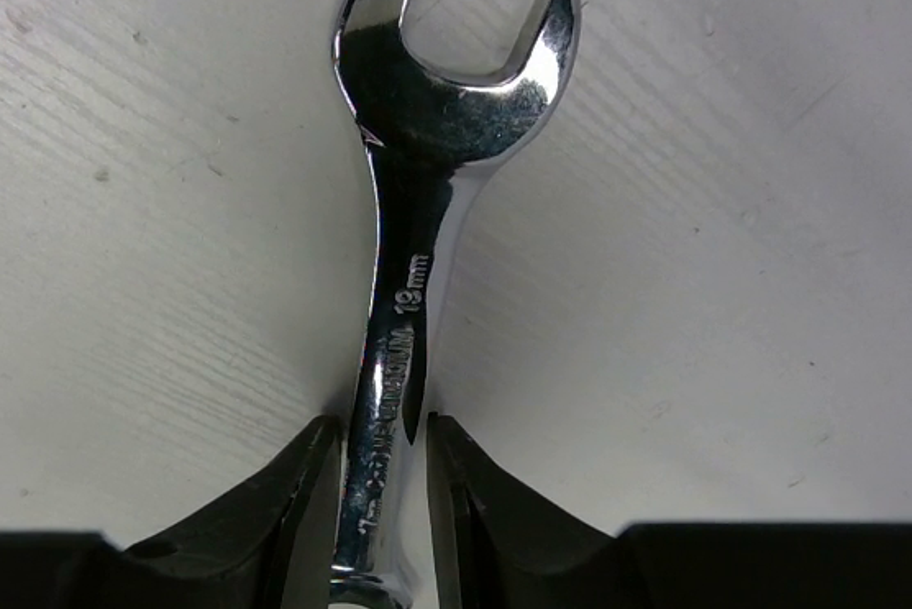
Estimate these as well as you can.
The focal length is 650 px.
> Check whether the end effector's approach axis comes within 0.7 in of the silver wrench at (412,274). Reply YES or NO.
NO
